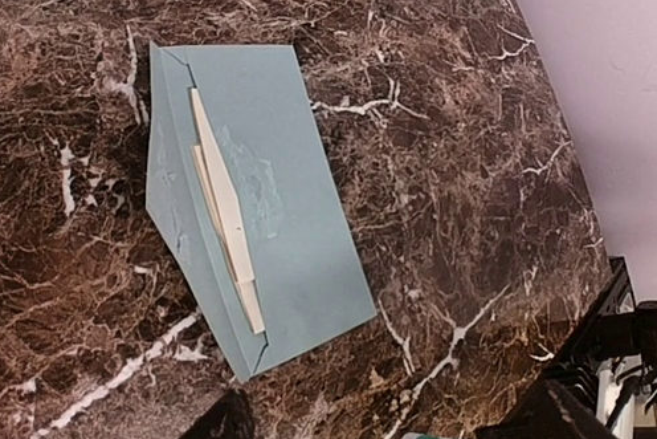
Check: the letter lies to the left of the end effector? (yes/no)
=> Yes.
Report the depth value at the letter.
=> 27.1 centimeters.
